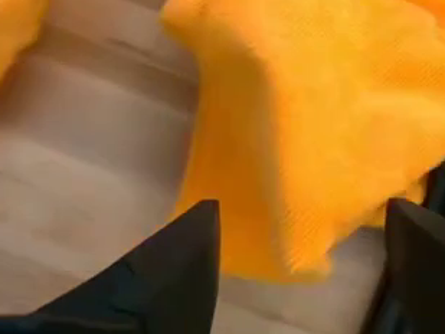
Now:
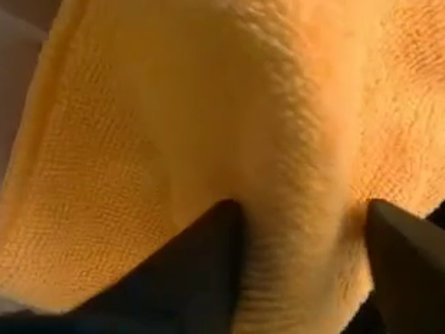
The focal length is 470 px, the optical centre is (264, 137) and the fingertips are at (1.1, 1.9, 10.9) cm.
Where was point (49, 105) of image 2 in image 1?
[199, 143]
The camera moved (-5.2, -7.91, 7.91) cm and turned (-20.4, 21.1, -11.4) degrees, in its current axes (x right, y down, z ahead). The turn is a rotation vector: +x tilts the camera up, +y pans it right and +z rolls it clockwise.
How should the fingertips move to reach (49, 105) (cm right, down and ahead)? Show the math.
In image 1: (199, 143)
Lens distortion: small
With the camera's turn undone = (199, 143) rotated by (20.4, -21.1, 11.4) degrees = (10, -80)
Disparity in y = -80 - 105 = -185 px
Pixels from centre = -80 - 137 = -217 px
Depth = (focal length * move down - pixels from centre * move ahead) / disparity = (470 * (-7.91) - (-217) * 7.91) / (-185) = (-3717.7 - (-1716.47)) / (-185) = -2001.23 / (-185) = 10.8 cm
Right of the camera = (x - centre x) * depth / focal length = (49 - 264) * 10.8 / 470 = -4.9 cm
Down from the camera = (y - centre y) * depth / focal length = (105 - 137) * 10.8 / 470 = -0.7 cm
Offset = (right, down, depth) - fingertips = (-4.9, -0.7, 10.8) - (1.1, 1.9, 10.9) = (-6.0, -2.6, -0.1) cm
If I closed now, would that point be between the fingertips? no
